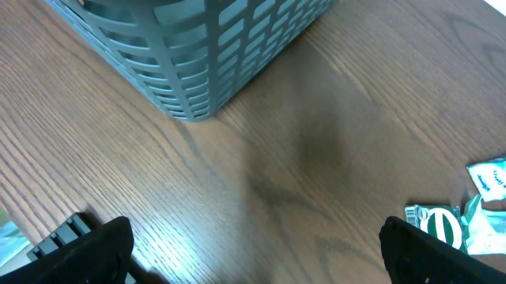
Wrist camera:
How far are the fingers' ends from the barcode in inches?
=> 12.8
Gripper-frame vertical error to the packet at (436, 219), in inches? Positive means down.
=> 6.4
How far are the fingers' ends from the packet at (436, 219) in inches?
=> 13.3
